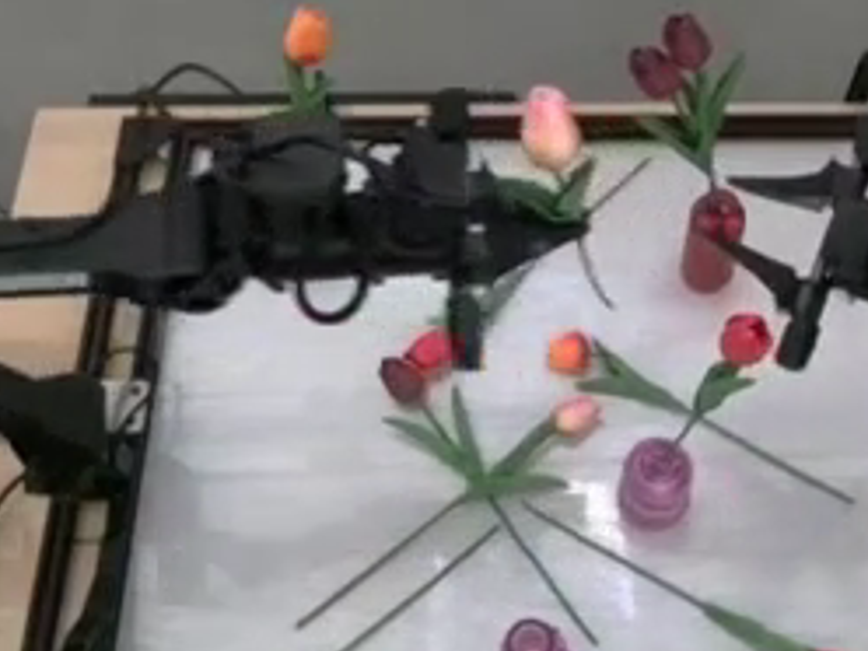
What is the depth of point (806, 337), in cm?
75.5
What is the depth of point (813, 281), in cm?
78.4
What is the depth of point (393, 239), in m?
0.691
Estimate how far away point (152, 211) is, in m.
0.691
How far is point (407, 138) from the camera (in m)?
0.671
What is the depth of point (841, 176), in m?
0.774
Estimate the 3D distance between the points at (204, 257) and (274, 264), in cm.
4.3
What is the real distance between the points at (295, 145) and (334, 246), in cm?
8.6
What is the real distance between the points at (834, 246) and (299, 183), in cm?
33.3
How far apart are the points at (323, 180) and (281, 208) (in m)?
0.030
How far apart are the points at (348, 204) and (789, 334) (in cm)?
30.4
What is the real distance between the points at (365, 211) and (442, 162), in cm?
7.1
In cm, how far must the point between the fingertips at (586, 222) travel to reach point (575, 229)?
1.1
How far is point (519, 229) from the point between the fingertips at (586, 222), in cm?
4.9
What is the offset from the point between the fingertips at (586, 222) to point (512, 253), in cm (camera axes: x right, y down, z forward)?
-4.9, 2.1, -0.3
